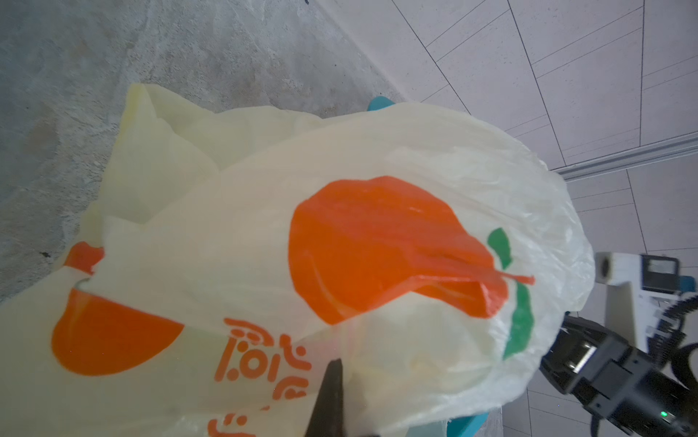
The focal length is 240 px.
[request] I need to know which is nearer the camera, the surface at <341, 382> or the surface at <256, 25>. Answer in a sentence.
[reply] That would be the surface at <341, 382>.
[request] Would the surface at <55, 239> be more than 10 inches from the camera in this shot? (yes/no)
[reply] no
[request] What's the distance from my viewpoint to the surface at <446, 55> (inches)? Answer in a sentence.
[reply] The depth is 17.9 inches.
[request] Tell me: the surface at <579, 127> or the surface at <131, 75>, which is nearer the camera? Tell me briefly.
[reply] Looks like the surface at <131, 75>.
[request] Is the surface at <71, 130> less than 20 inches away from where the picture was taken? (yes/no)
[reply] yes
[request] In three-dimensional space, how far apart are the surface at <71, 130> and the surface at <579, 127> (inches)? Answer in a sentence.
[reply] That's roughly 34.6 inches.
